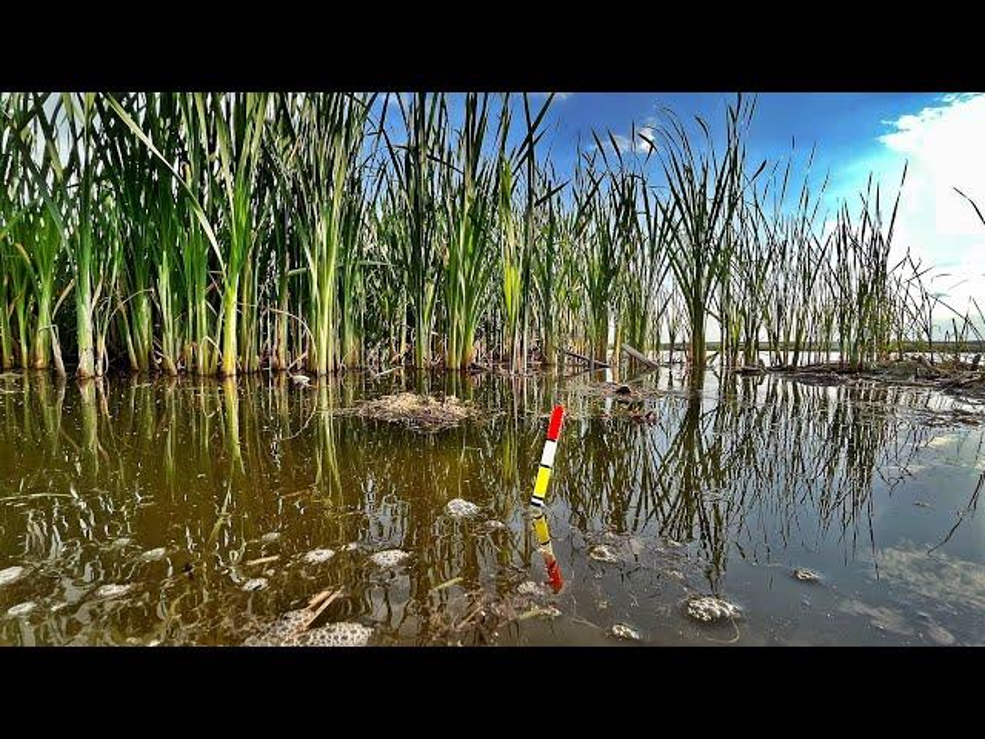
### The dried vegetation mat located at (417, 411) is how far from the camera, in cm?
230.8 cm

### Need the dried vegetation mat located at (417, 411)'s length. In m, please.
0.550 m

